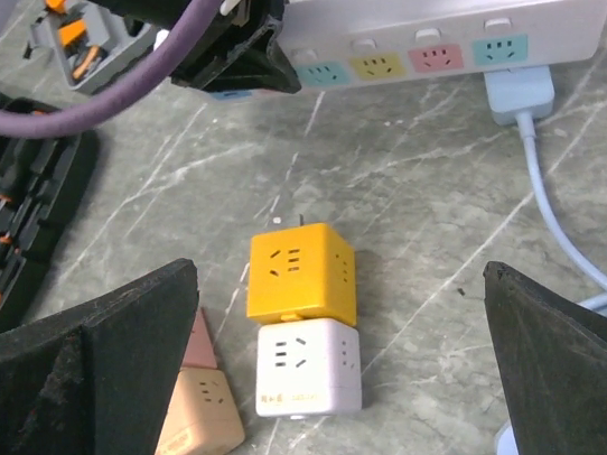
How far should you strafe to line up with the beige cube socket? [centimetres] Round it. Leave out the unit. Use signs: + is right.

-10

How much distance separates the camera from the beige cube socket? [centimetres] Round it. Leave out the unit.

32

